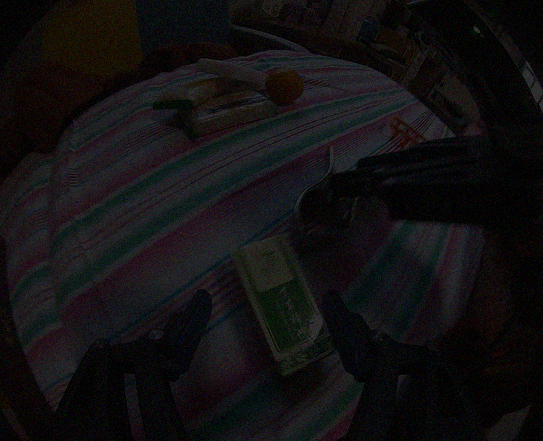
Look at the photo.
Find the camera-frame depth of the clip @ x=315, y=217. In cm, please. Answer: About 16.2 cm
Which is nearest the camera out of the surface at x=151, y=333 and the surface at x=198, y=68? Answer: The surface at x=151, y=333
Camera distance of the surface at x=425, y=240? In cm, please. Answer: About 17.2 cm
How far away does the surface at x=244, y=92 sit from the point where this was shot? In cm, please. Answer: About 20.7 cm
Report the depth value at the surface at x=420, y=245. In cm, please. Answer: About 16.8 cm
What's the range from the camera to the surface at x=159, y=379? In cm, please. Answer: About 5.1 cm
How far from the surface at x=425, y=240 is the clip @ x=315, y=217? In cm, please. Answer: About 12.9 cm
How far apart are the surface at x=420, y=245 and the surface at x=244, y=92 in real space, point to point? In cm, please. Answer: About 25.9 cm
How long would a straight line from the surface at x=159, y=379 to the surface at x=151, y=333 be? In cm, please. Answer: About 2.7 cm
